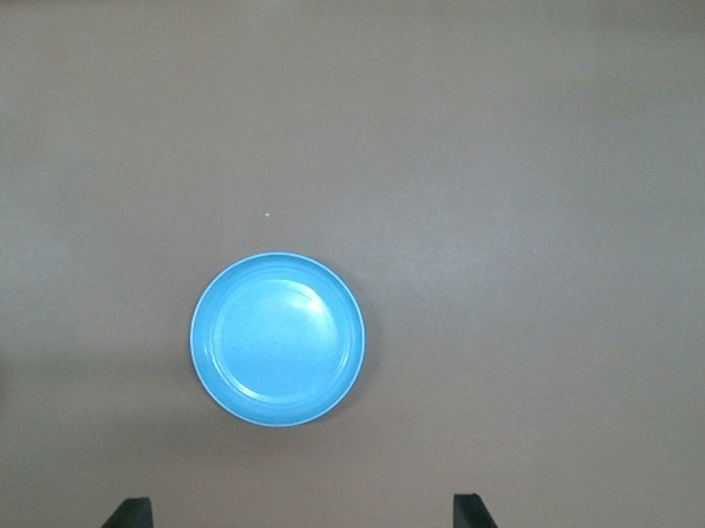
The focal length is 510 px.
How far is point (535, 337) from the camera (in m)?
0.595
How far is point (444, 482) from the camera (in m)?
0.602
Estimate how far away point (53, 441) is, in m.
0.604
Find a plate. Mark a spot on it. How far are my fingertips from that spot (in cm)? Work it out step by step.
Where the fingertips would meet: at (303, 504), depth ~ 16.4 cm
Plate: at (276, 329), depth ~ 58.9 cm
Forward = object depth - fingertip depth = 58.9 - 16.4 = 42.5 cm
Right of the fingertips ~ -5.9 cm
Down from the fingertips ~ -4.8 cm
Distance = sqrt(forward**2 + right**2 + down**2) = sqrt(42.5**2 + (-5.9)**2 + (-4.8)**2) = 43.2 cm
